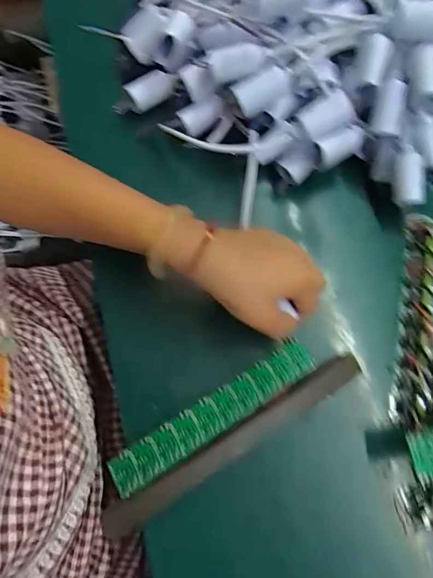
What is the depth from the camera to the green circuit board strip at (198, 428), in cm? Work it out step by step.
Opposite edges: (113, 482), (306, 351)
Real size across the line of sight: about 19.3 cm
Apparent size = sqrt((306 - 113)^2 + (482 - 351)^2) = 233 px
Focal length: about 390 px
Distance = focal length * real size / apparent size = 390 * 19.3 / 233 = 32.3 cm
